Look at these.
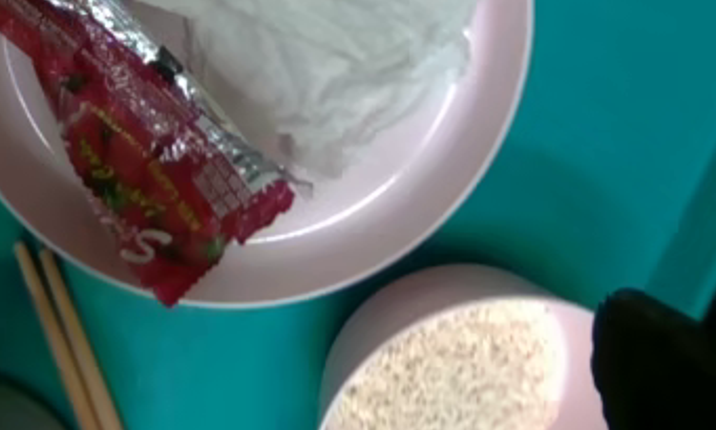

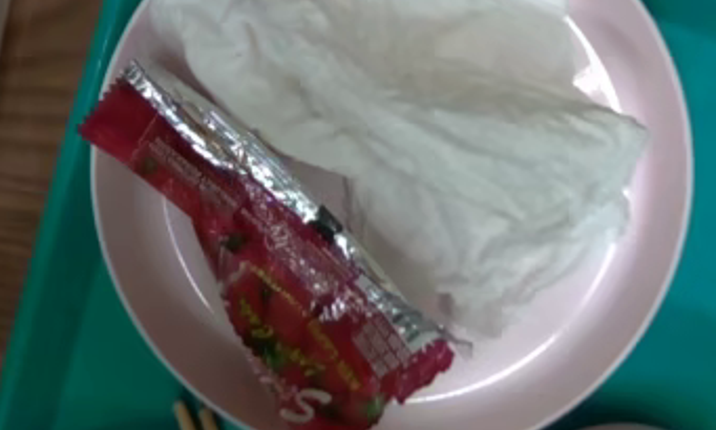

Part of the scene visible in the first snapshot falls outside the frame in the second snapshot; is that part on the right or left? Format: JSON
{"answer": "right"}
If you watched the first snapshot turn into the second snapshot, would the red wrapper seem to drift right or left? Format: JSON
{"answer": "right"}
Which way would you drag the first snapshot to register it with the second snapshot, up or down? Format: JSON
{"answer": "down"}
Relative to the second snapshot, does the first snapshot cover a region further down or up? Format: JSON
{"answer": "down"}
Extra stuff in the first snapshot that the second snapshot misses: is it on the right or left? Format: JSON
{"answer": "right"}
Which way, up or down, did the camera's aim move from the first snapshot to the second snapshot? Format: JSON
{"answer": "up"}
